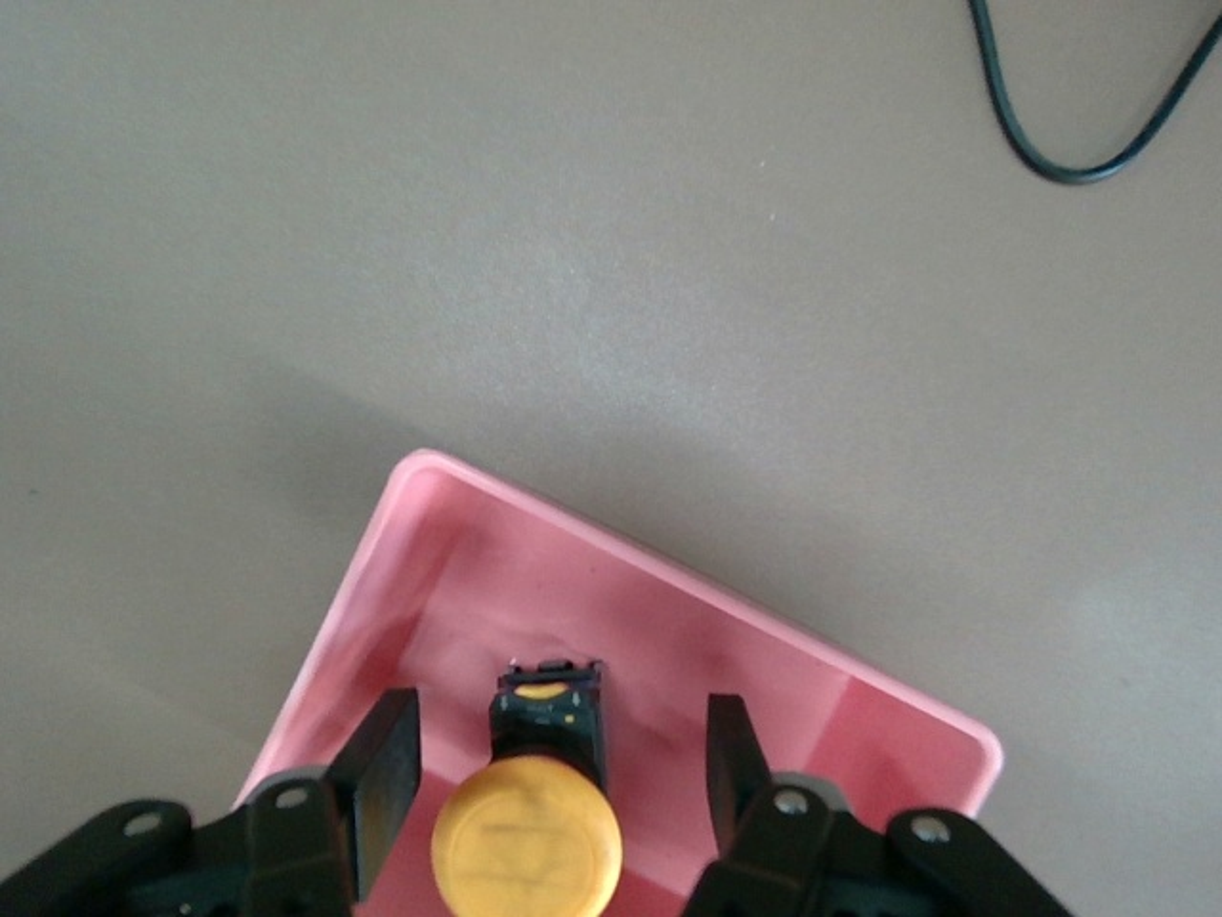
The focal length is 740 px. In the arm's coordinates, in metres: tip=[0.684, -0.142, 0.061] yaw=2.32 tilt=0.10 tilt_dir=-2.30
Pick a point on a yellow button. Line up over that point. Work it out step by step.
Yellow button: at (526, 841)
Where the gripper would land: (573, 694)
Offset right in the picture ≈ -0.007 m
Offset up in the picture ≈ -0.015 m
Picture right, in the arm's axes = (cos(yaw), sin(yaw)) = (cos(2.32), sin(2.32)) = (-0.681, 0.732)
Picture up, in the arm's axes = (-sin(yaw), cos(yaw)) = (-0.732, -0.681)
Move = offset right · picture right + offset up · picture up = -0.007 · (-0.681, 0.732) + (-0.015) · (-0.732, -0.681) = (0.016, 0.005) m
Target = tip + move = (0.684, -0.142) + (0.016, 0.005) = (0.700, -0.137) m
Length of the move = √(0.016² + 0.005²) = 0.017 m
Lined up already (within 0.02 m)? 0.017 < 0.02, so yes
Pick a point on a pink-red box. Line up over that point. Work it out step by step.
Pink-red box: at (669, 575)
Where the gripper would land: (573, 694)
Offset right in the picture ≈ 0.024 m
Offset up in the picture ≈ 0.032 m
Picture right, in the arm's axes = (cos(yaw), sin(yaw)) = (cos(2.32), sin(2.32)) = (-0.681, 0.732)
Picture up, in the arm's axes = (-sin(yaw), cos(yaw)) = (-0.732, -0.681)
Move = offset right · picture right + offset up · picture up = 0.024 · (-0.681, 0.732) + 0.032 · (-0.732, -0.681) = (-0.040, -0.004) m
Target = tip + move = (0.684, -0.142) + (-0.040, -0.004) = (0.644, -0.146) m
Length of the move = √((-0.040)² + (-0.004)²) = 0.040 m
Lined up already (within 0.02 m)? 0.040 ≥ 0.02, so no
